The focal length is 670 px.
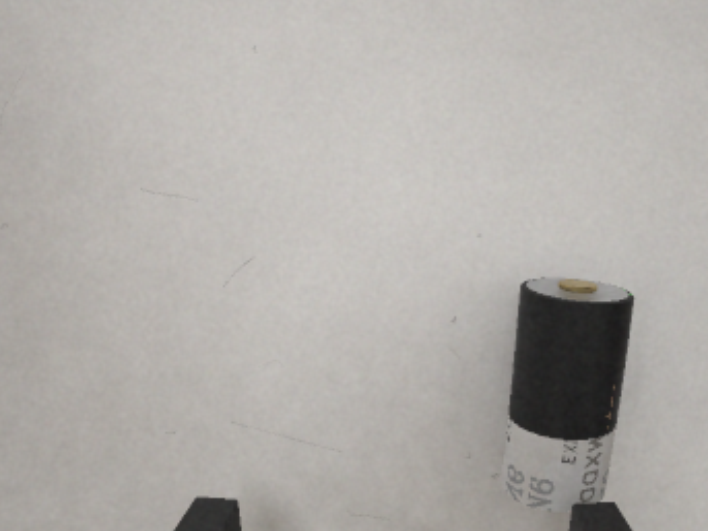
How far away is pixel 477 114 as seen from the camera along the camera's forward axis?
0.152m

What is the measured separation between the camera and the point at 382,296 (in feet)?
0.529

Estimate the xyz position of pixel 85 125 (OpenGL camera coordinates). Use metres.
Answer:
(-0.068, 0.036, -0.159)

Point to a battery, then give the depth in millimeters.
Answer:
[564, 391], 136 millimeters

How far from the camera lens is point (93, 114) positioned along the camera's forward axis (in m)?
0.158

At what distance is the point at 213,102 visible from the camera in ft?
0.511

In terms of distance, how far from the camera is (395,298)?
6.35 inches

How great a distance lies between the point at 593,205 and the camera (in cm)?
15.3

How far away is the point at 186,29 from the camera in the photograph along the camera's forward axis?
0.153 metres

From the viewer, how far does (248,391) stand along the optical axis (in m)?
0.168

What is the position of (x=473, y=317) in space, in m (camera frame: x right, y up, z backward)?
(0.029, -0.012, -0.161)
